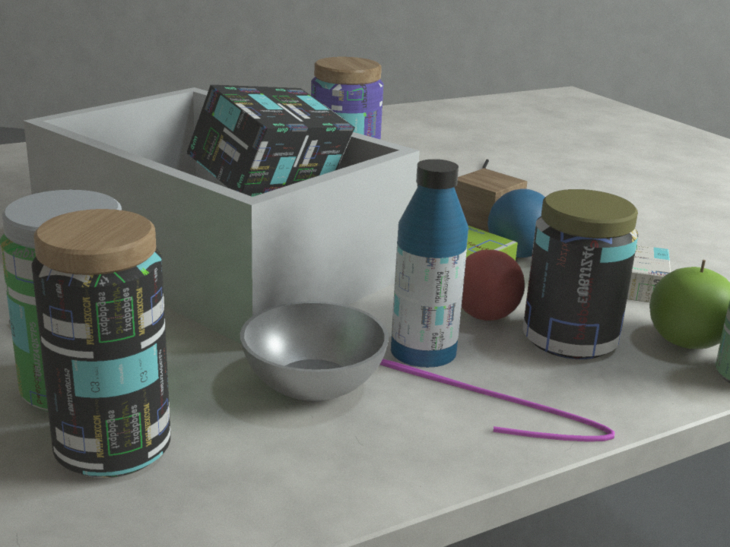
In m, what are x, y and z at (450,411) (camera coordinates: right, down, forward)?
(0.060, 0.097, 0.664)

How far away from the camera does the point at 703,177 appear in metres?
1.180

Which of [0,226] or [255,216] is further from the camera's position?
[0,226]

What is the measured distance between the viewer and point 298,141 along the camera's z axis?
0.786 m

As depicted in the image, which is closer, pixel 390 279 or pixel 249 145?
pixel 249 145

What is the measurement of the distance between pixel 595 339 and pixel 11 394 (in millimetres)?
432

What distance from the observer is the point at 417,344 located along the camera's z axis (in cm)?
71.1

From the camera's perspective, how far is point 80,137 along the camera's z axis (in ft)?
2.679

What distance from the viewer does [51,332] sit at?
538 mm

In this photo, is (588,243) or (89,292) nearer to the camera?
(89,292)

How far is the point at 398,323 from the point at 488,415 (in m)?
0.104

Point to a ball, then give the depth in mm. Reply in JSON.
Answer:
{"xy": [517, 218], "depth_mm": 882}

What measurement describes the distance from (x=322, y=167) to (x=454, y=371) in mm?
233

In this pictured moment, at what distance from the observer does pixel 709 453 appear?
1846 mm

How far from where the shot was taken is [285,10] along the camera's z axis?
3.326 metres

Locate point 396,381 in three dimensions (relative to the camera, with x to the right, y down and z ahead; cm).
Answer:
(2.3, 8.0, 69.9)

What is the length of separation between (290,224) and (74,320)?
0.755ft

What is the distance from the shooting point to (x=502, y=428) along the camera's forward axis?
640 mm
